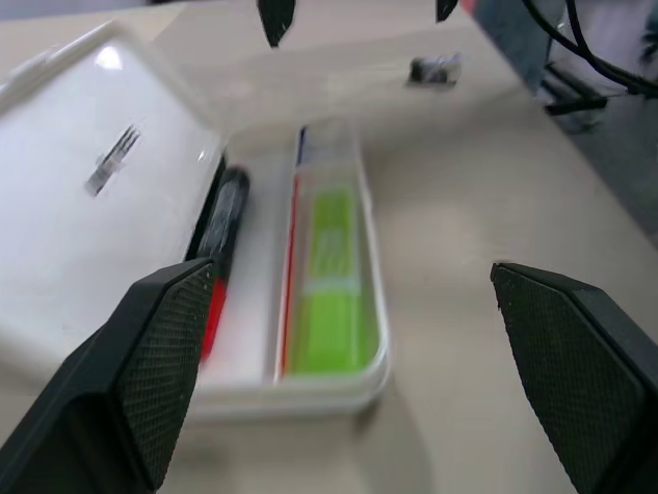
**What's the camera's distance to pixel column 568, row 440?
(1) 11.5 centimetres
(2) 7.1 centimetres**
2

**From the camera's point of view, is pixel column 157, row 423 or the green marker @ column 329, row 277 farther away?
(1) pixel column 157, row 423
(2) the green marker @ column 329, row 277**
2

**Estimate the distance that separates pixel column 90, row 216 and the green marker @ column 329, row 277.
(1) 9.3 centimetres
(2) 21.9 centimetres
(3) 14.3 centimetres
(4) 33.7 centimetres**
1

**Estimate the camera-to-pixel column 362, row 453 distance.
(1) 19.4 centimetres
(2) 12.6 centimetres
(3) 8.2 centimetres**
2

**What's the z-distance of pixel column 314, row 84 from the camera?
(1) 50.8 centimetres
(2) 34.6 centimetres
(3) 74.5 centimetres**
2

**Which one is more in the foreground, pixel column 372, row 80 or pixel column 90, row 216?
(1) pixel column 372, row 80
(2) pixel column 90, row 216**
2

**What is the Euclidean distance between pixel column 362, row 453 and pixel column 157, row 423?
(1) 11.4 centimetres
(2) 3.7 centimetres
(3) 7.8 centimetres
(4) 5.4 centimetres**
3

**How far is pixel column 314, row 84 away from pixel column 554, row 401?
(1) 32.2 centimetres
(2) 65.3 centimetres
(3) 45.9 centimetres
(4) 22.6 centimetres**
1

